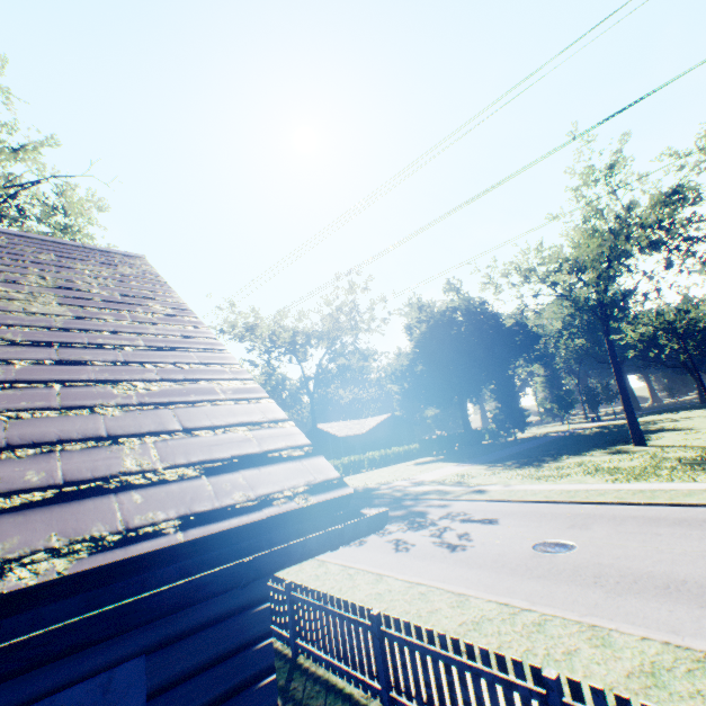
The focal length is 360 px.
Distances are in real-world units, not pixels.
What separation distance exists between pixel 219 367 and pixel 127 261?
14.3ft

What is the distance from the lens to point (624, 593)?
725 centimetres

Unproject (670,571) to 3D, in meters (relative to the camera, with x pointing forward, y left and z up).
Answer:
(7.83, -6.83, -4.71)

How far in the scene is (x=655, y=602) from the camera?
677 cm

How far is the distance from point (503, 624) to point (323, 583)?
5018mm

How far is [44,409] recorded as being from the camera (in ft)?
6.85

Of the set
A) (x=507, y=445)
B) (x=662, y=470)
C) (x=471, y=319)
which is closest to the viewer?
(x=662, y=470)

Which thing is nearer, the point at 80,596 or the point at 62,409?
the point at 80,596

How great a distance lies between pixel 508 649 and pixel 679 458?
20.7 m

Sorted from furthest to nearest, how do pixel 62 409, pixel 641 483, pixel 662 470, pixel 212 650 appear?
pixel 662 470, pixel 641 483, pixel 62 409, pixel 212 650

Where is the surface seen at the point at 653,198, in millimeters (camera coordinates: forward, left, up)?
(26319, -21844, 11193)

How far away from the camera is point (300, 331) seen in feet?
137

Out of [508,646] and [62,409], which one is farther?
[508,646]

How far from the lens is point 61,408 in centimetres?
214

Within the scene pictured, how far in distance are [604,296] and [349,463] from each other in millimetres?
29484

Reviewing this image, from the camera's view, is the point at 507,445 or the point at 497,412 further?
the point at 497,412

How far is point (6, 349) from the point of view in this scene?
2.56m

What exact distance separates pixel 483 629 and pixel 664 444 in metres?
28.2

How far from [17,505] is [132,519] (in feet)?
1.46

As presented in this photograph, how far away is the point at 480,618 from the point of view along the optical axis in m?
6.95

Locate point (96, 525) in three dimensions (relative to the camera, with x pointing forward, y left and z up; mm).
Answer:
(1511, 1081, -726)

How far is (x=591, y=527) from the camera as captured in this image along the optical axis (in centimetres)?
1131

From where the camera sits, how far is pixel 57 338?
9.64 ft
